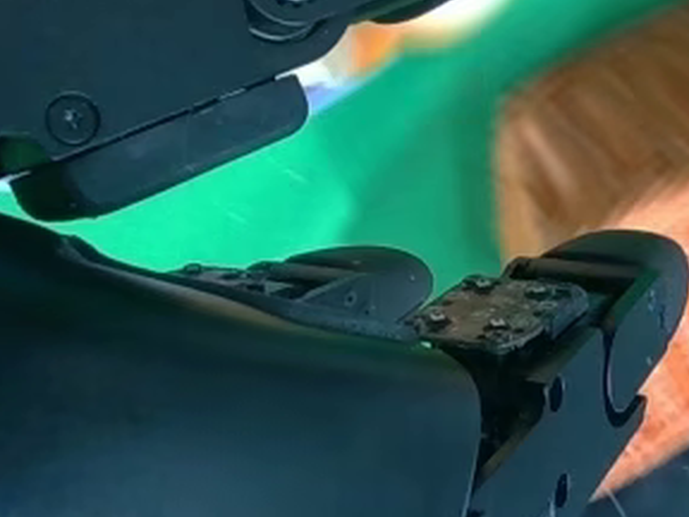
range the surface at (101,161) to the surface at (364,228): 22.9 centimetres.
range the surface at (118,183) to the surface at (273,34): 2.3 centimetres.
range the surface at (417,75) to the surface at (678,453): 66.2 centimetres.
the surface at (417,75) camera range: 27.8 centimetres.
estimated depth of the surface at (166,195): 27.3 centimetres.
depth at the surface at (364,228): 32.5 centimetres.
